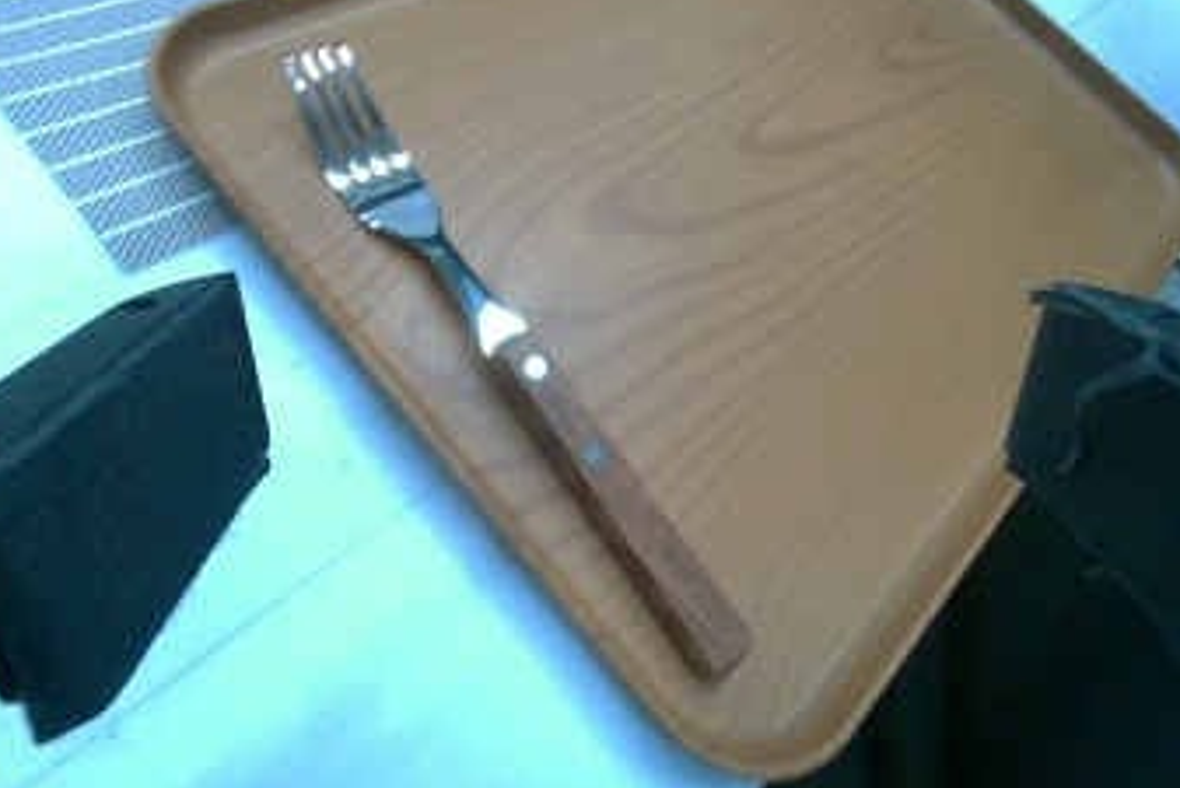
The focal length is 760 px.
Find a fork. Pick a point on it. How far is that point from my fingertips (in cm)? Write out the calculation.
Where the fingertips would meet: pixel (618, 342), depth ≈ 10.8 cm
Fork: pixel (369, 173), depth ≈ 21.9 cm
Ahead = object depth − fingertip depth = 21.9 − 10.8 = 11.1 cm
Right of the fingertips ≈ -6.7 cm
Down from the fingertips ≈ -5.4 cm
Total distance = √(ahead² + right² + down²) = √(11.1² + (-6.7)² + (-5.4)²) = 14.0 cm
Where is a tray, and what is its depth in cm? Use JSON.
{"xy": [772, 159], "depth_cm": 27.9}
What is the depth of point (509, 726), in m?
0.171
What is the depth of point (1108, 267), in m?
0.311
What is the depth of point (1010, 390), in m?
0.264
